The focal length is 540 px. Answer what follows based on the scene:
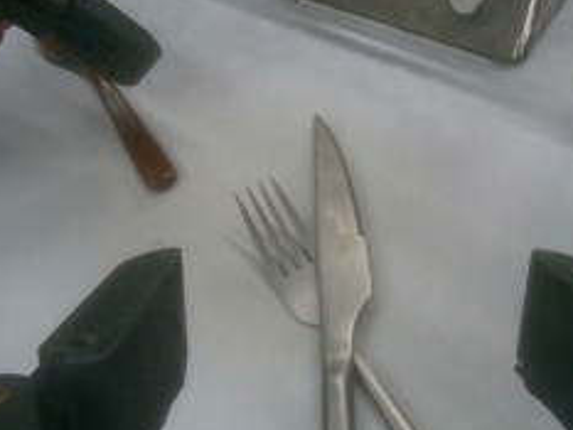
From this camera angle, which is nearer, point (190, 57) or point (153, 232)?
point (153, 232)

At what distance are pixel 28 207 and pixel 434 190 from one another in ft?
0.63

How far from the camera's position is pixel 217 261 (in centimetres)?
23.0

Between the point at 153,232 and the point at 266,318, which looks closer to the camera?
the point at 266,318

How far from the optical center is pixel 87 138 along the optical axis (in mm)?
284

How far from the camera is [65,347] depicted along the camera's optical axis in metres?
0.07

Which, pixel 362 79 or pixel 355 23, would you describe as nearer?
pixel 362 79

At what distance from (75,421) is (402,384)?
14.5 cm

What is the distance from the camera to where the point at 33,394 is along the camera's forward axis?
64mm

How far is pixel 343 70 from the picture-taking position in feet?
0.92

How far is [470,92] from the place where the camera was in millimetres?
258

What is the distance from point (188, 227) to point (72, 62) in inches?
5.76

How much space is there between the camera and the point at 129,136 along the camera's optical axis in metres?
0.27

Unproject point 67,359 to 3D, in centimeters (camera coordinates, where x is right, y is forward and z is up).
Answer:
(-2.7, 6.5, -1.8)

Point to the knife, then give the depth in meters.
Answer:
[343,246], 0.213 meters

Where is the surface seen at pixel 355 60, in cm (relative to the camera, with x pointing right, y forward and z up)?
(3.6, 28.3, 8.1)

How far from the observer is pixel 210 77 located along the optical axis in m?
0.29

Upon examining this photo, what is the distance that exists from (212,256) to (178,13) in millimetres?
173
